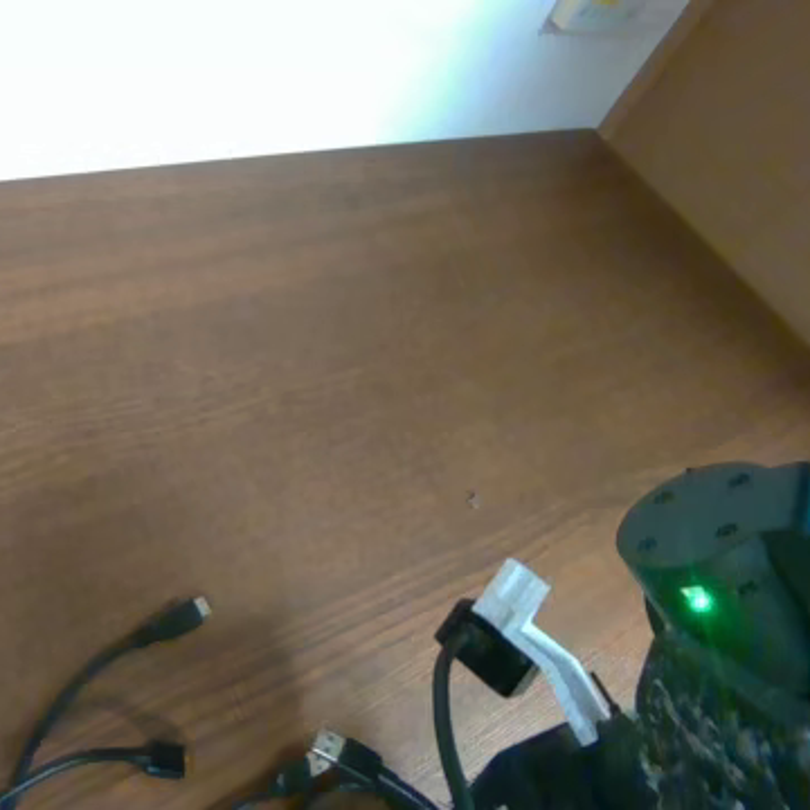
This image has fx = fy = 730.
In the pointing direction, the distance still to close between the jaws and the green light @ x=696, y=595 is 11.3 centimetres.
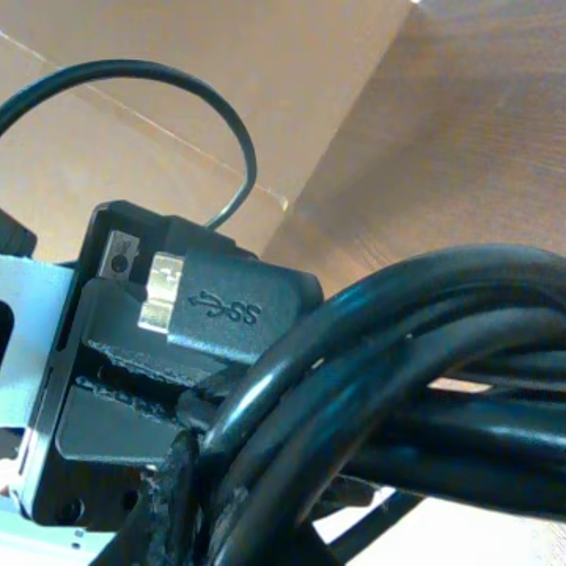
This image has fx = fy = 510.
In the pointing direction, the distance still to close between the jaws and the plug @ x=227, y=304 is 2.7 centimetres.
